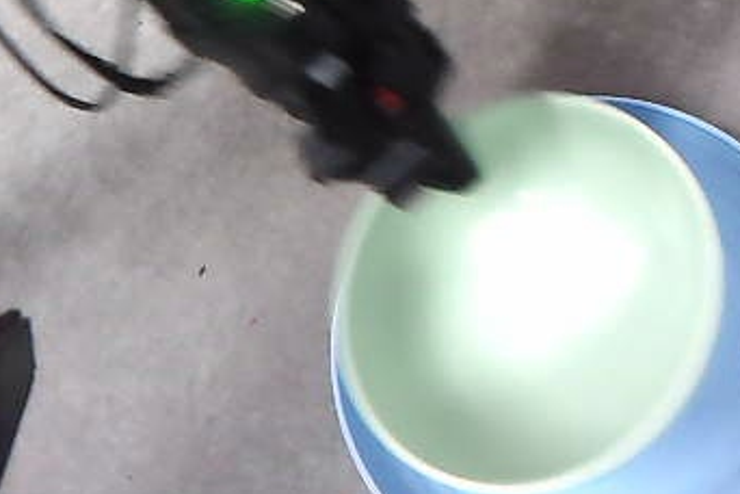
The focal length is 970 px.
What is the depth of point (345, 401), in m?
0.401
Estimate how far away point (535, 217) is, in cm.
39.3
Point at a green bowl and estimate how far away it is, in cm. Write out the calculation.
Location: (531, 315)
Edge pixels: (376, 433), (687, 167)
Apparent size = sqrt((687 - 376)^2 + (433 - 167)^2) = 409 px
Physical size ≈ 14.6 cm
Distance = focal length * physical size / apparent size = 970 * 14.6 / 409 = 34.6 cm
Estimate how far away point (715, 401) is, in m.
0.367
